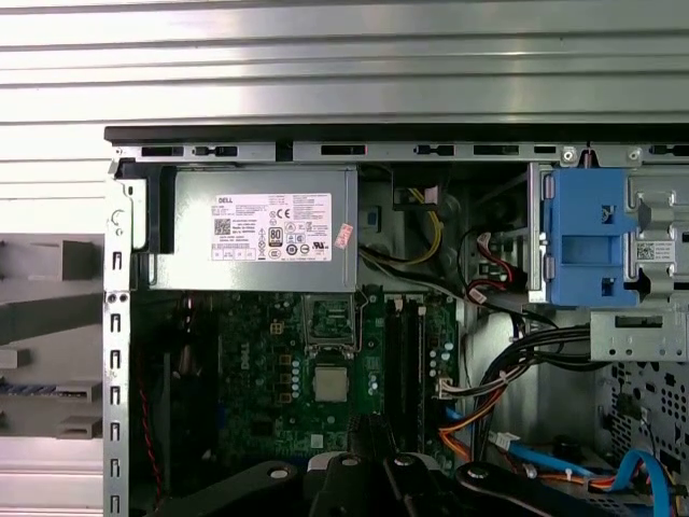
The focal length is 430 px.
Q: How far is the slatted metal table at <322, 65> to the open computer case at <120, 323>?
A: Around 31.5 centimeters
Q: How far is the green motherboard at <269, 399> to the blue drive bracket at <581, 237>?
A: Around 30.4 centimeters
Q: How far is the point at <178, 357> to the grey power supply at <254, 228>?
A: Around 10.6 centimeters
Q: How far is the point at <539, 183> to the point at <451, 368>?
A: Around 20.9 centimeters
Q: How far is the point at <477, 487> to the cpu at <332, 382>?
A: Around 31.3 centimeters
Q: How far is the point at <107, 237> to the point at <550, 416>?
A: Around 42.0 centimeters
